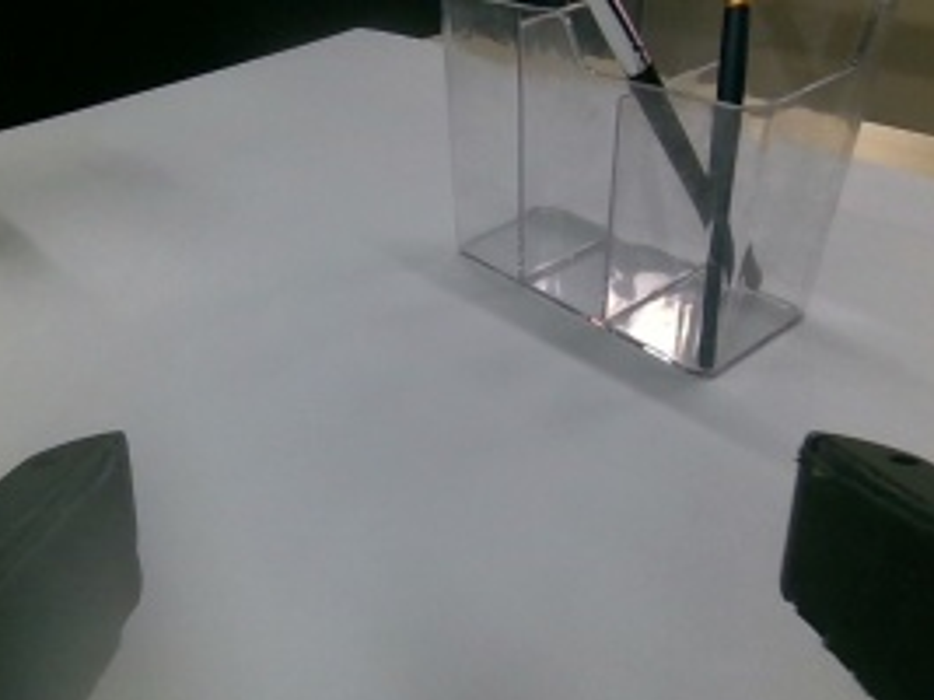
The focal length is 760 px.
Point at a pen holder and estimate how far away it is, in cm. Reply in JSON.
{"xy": [659, 173], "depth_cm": 21.5}
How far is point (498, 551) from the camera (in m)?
0.20
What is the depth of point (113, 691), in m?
0.18
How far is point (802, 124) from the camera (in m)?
0.20
